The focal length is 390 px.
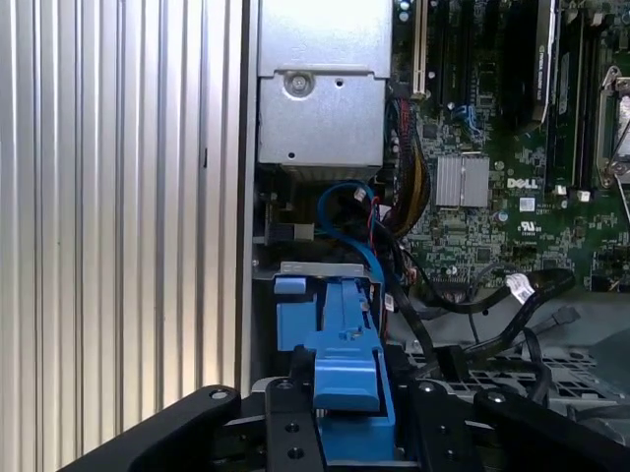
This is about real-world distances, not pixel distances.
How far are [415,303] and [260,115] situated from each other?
226 millimetres

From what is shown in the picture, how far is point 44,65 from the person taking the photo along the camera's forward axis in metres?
0.36

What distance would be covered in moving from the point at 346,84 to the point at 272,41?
4.2cm

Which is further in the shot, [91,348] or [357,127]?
[91,348]

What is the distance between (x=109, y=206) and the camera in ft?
1.21

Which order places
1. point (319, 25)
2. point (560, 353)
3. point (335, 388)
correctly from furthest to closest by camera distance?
point (560, 353)
point (319, 25)
point (335, 388)

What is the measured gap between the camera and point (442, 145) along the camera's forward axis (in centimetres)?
33.3

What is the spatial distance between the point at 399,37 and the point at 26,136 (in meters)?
0.36

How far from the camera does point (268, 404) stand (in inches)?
4.08

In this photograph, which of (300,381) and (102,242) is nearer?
(300,381)

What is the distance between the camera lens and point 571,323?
34.6 cm

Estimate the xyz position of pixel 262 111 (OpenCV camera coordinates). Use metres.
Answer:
(-0.027, -0.064, 0.194)

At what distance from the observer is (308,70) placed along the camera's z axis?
191 millimetres

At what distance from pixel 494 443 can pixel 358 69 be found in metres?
0.17

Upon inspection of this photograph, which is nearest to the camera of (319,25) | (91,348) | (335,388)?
(335,388)

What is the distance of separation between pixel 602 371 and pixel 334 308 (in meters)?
0.26

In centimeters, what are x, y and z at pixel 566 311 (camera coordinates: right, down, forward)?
(21.8, 6.1, 33.5)

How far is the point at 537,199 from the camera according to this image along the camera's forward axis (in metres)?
0.33

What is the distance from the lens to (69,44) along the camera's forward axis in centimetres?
36.2

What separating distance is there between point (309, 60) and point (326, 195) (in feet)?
0.31

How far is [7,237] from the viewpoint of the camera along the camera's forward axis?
0.37m

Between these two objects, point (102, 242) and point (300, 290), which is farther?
point (102, 242)

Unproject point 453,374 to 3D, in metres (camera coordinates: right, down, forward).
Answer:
(0.057, 0.055, 0.160)
